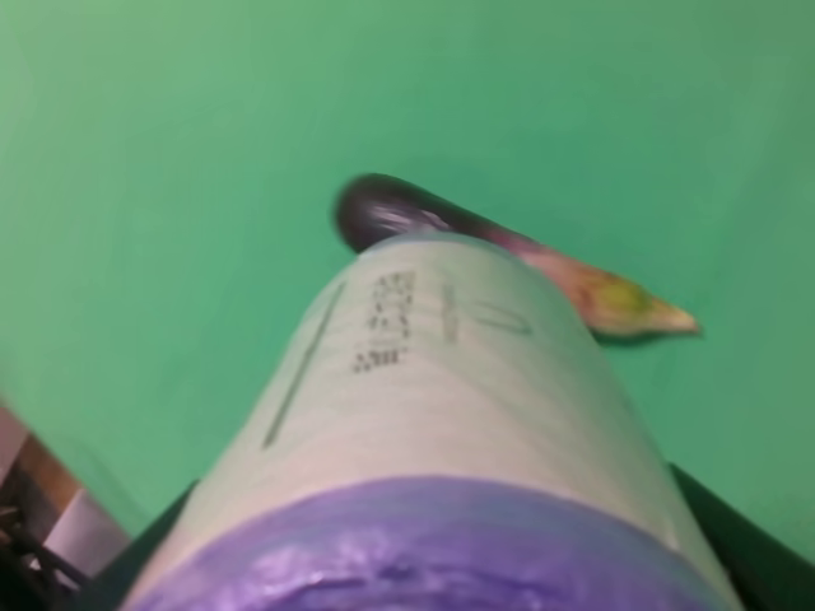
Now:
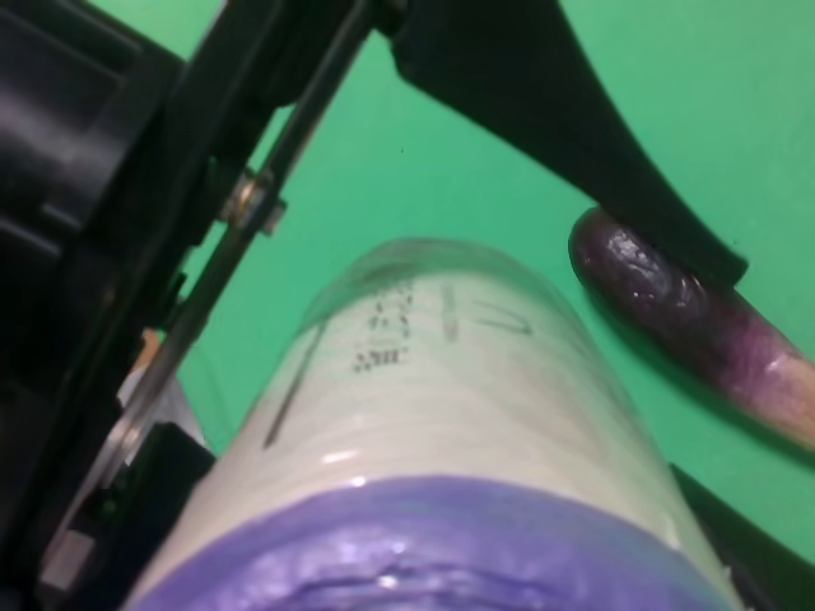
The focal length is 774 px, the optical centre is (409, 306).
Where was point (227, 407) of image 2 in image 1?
[118, 485]
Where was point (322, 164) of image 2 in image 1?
[127, 235]
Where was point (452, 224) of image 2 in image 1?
[251, 246]
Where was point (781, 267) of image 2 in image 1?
[519, 181]
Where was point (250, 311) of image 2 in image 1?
[109, 390]
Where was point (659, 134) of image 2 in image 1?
[387, 104]
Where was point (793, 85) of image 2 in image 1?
[477, 22]
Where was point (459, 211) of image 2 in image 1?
[252, 233]
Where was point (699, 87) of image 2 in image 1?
[405, 52]
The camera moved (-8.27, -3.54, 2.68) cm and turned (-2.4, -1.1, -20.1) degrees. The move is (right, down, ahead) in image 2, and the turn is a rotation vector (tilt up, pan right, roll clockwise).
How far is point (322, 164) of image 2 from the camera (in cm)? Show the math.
Same point in image 1: (127, 235)
Lens distortion: small
Without the rotation = (127, 235) rotated by (2.4, 1.1, 20.1) degrees = (189, 113)
Disparity in x = 189 - 322 = -133 px
Pixels from centre = 189 - 409 = -220 px
Depth = (focal length × move right - pixels from centre × move ahead) / disparity = (774 × (-8.27) - (-220) × 2.68) / (-133) = (-6400.98 - (-589.6)) / (-133) = -5811.38 / (-133) = 43.7 cm
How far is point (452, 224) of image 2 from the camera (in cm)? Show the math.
Same point in image 1: (251, 246)
Lens distortion: small
Without the rotation = (251, 246) rotated by (2.4, 1.1, 20.1) degrees = (301, 166)
Disparity in x = 301 - 452 = -151 px
Pixels from centre = 301 - 409 = -108 px
Depth = (focal length × move right - pixels from centre × move ahead) / disparity = (774 × (-8.27) - (-108) × 2.68) / (-151) = (-6400.98 - (-289.44)) / (-151) = -6111.54 / (-151) = 40.5 cm
